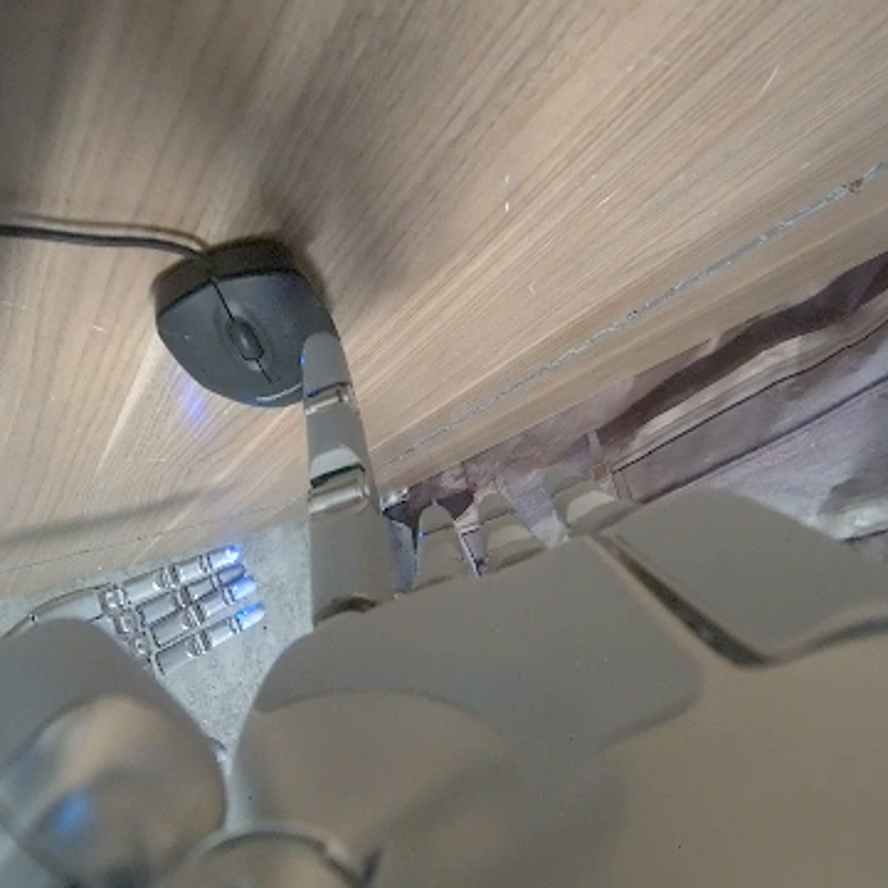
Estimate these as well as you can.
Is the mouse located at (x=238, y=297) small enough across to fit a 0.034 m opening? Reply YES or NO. NO
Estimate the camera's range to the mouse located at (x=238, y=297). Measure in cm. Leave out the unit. 18.3
